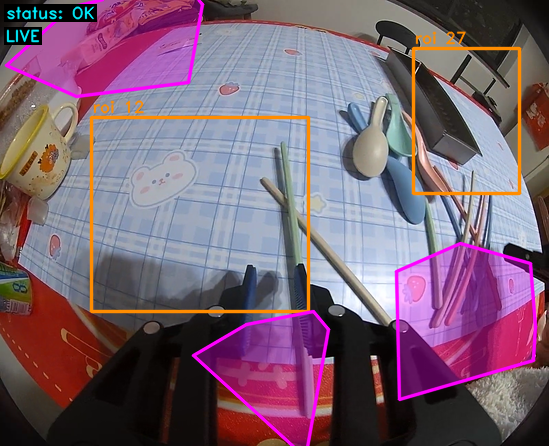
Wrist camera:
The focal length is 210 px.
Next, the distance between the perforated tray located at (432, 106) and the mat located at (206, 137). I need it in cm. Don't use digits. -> Thirty centimetres.
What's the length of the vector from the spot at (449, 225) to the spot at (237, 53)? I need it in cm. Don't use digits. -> Thirty-nine centimetres.
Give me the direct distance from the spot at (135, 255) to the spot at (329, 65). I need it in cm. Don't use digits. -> Thirty-seven centimetres.
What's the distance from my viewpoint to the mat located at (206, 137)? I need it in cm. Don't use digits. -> Nineteen centimetres.
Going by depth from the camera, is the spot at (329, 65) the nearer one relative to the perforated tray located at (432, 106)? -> No.
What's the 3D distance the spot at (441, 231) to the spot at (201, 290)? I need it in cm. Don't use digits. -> Twenty-four centimetres.
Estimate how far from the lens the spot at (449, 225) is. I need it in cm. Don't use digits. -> Eighteen centimetres.
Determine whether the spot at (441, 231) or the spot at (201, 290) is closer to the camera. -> The spot at (201, 290).
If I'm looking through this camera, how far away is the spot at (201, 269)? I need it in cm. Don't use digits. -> Fourteen centimetres.
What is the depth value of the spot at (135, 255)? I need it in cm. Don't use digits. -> Fourteen centimetres.
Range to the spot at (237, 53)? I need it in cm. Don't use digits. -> Twenty-six centimetres.
